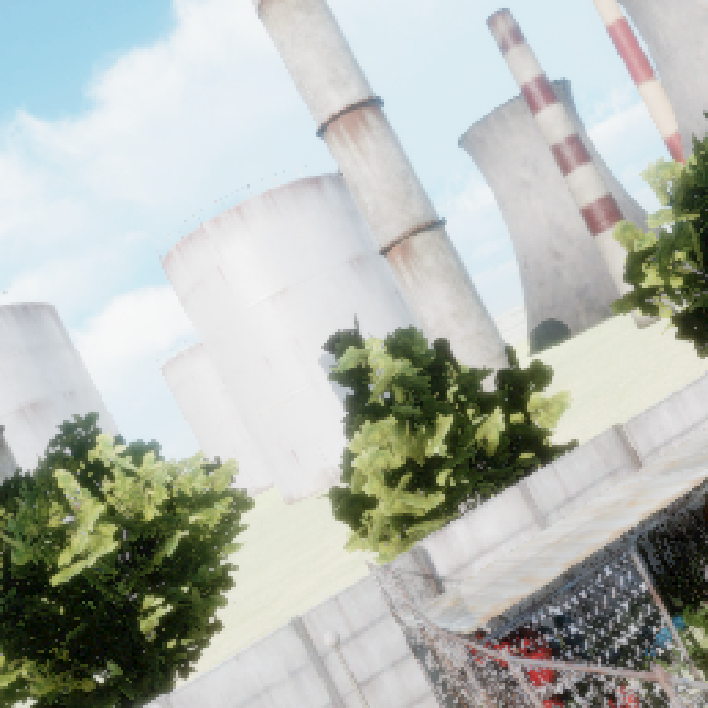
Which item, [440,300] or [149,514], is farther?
[440,300]

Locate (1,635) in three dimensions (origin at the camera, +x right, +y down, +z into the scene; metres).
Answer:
(-7.42, 6.04, 19.62)

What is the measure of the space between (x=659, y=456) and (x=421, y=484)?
5364 mm

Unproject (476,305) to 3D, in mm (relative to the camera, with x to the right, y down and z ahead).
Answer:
(9837, -3676, 68561)

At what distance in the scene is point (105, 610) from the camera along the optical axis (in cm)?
2161

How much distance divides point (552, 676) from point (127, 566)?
10.3 m

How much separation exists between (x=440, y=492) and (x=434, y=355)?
3829 millimetres

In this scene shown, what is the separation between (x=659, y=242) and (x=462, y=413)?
8.06 m

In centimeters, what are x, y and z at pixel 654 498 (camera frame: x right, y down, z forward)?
(529, 254, 1487)

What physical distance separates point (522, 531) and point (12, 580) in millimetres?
11568

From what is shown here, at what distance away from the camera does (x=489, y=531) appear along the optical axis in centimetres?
1950

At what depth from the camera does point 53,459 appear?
2067cm

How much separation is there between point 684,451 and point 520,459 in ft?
15.1

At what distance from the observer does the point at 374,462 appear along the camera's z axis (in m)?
20.5

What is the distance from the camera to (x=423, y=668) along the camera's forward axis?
60.0ft

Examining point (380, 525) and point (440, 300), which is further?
point (440, 300)

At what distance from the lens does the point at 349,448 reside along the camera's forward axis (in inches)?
833

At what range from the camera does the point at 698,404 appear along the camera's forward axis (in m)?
20.8

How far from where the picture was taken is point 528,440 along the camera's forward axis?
834 inches

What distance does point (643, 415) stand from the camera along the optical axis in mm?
20469
